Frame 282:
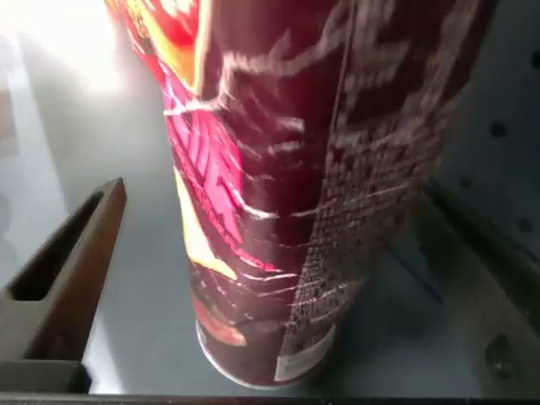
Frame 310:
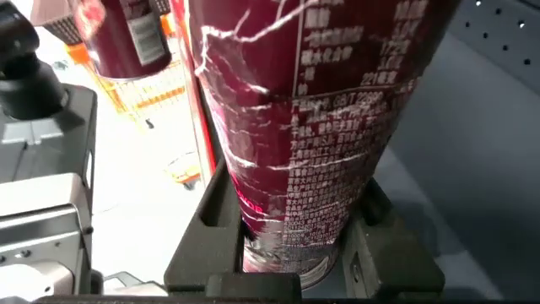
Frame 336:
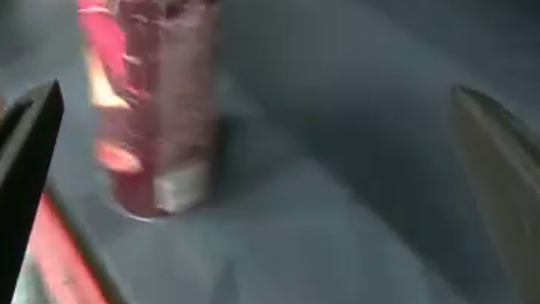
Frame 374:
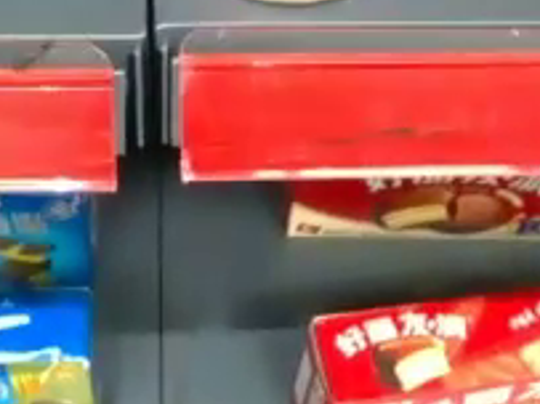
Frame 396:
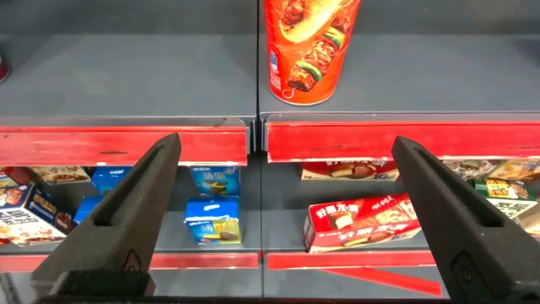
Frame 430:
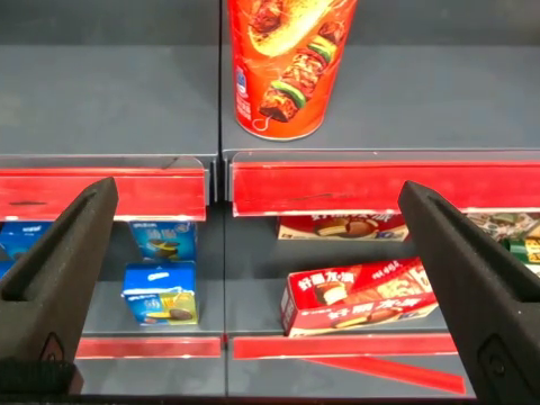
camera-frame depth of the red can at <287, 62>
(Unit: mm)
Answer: 214 millimeters
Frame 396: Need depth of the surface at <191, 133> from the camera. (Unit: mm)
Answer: 250 millimeters
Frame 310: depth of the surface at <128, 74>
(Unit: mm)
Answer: 224 millimeters
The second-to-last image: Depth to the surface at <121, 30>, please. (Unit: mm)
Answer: 357 millimeters
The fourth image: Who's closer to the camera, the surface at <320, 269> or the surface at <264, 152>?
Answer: The surface at <264, 152>
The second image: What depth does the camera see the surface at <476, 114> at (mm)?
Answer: 257 millimeters
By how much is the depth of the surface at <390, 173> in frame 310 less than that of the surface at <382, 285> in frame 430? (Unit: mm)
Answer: 280 millimeters
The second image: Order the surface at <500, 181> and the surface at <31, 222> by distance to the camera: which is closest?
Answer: The surface at <500, 181>
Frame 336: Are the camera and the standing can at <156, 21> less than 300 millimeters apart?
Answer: Yes
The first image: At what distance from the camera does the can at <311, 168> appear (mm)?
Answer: 63 millimeters
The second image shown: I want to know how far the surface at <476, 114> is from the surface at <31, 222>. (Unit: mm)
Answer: 515 millimeters
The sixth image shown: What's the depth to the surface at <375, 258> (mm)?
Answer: 641 millimeters
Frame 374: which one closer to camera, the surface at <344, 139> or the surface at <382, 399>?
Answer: The surface at <344, 139>
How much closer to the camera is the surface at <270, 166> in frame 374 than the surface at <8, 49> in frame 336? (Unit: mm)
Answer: 103 millimeters
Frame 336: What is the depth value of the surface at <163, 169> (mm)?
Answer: 261 millimeters
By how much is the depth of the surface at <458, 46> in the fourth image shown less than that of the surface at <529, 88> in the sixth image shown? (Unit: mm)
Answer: 55 millimeters
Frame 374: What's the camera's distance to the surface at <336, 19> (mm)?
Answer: 252 millimeters
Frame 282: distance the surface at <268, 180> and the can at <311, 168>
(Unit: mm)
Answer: 8 millimeters
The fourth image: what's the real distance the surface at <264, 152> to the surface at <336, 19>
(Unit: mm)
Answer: 44 millimeters
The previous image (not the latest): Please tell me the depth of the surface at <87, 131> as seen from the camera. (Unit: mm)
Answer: 250 millimeters
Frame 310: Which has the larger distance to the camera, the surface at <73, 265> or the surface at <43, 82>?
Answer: The surface at <43, 82>
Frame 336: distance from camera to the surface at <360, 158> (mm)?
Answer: 342 millimeters
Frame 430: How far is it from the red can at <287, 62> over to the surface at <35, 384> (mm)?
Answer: 199 millimeters
